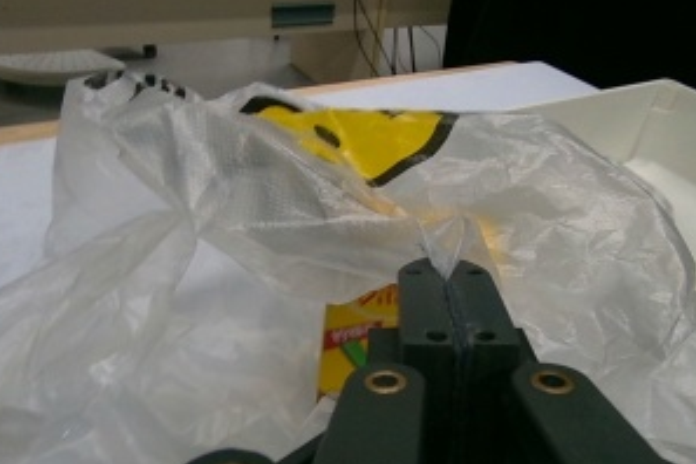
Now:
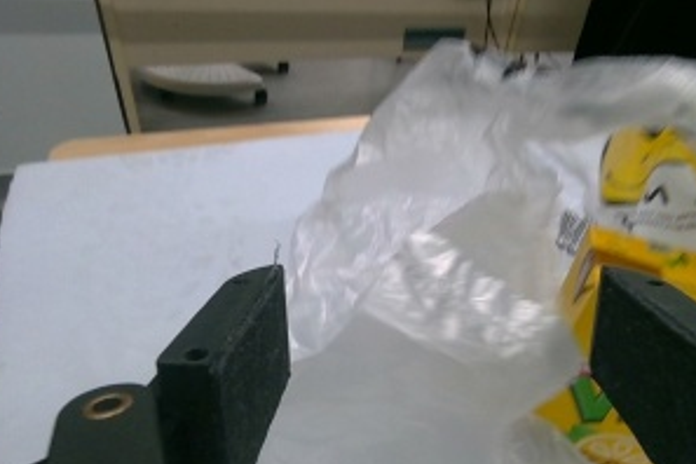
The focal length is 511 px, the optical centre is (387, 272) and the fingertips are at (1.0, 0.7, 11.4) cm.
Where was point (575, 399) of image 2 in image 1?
[352, 358]
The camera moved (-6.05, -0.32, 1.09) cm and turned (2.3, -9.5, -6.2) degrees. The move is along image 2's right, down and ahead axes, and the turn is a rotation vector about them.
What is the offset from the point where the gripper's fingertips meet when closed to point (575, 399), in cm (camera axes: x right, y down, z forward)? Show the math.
In image 1: (352, 358)
Lens distortion: small
Corrected for the turn = (352, 358) rotated by (-2.3, 9.5, 6.2) degrees = (427, 380)
Disparity in x = 427 − 575 = -148 px
Pixels from centre = 427 − 387 = 40 px
Depth = (focal length × move right − pixels from centre × move ahead) ÷ disparity = (511 × (-6.05) − 40 × 1.09) ÷ (-148) = (-3091.55 − 43.6) ÷ (-148) = -3135.15 ÷ (-148) = 21.2 cm
Right of the camera = (x − centre x) × depth ÷ focal length = (575 − 387) × 21.2 ÷ 511 = 7.8 cm
Down from the camera = (y − centre y) × depth ÷ focal length = (399 − 272) × 21.2 ÷ 511 = 5.3 cm
From the fingertips = (right, down, depth) − fingertips = (7.8, 5.3, 21.2) − (1.0, 0.7, 11.4) = (6.8, 4.6, 9.8) cm
Between the fingers? no
